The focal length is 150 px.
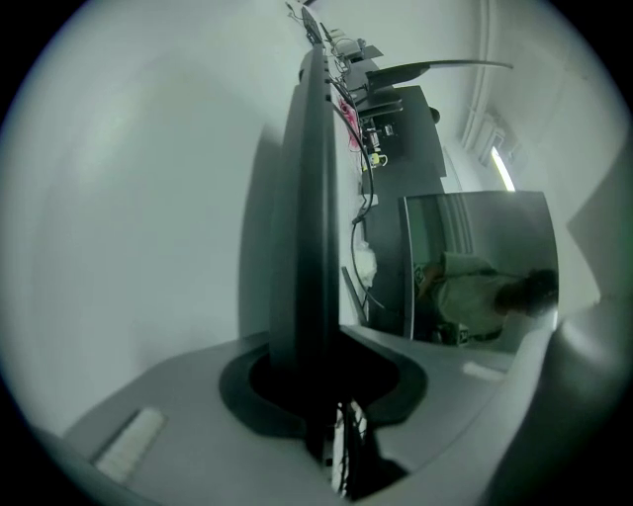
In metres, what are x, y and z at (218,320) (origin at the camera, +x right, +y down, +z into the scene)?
(-0.057, 0.038, 0.070)

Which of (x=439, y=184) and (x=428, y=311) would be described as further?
(x=439, y=184)

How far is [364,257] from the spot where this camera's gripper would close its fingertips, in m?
0.232

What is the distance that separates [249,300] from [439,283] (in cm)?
29.5

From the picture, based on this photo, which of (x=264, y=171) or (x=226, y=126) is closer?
(x=226, y=126)

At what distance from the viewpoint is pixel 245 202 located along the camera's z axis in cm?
9.3

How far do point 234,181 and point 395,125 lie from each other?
100.7cm

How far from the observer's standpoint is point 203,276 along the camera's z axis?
0.217ft

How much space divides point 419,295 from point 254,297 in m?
0.274

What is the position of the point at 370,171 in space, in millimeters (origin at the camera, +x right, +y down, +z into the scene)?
(72, -115, 187)

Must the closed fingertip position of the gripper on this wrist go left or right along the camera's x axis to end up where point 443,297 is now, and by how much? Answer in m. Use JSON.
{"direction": "right", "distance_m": 0.214}

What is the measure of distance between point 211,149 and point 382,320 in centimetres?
42.4

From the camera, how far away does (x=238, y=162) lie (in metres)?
0.086

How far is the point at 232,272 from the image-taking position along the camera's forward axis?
3.24 inches

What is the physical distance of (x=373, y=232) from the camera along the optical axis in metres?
0.404

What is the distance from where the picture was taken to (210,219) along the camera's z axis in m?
0.071

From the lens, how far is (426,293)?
0.232 meters

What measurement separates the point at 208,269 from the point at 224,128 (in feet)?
0.305

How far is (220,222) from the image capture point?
0.076 meters

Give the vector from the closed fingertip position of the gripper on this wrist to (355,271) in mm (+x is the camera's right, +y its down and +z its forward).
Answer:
(69, -16, 197)

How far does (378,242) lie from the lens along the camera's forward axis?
0.390m

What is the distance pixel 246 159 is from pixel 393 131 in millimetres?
972

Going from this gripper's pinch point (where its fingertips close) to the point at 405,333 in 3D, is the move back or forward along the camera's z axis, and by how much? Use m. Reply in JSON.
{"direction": "forward", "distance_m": 0.127}

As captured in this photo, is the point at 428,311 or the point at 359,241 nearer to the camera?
the point at 428,311

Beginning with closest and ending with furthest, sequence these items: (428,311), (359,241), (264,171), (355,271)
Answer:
(264,171) < (428,311) < (355,271) < (359,241)

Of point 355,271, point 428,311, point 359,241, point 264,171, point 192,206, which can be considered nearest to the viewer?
point 192,206

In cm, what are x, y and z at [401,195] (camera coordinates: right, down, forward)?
(23.5, -16.8, 37.9)
